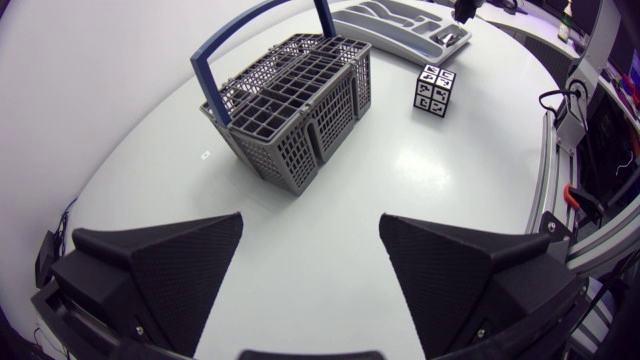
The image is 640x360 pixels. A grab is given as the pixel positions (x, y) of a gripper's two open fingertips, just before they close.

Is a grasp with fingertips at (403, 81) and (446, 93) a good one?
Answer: No

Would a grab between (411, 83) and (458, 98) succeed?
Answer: Yes

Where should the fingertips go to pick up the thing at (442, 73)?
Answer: [[413, 83], [456, 98]]

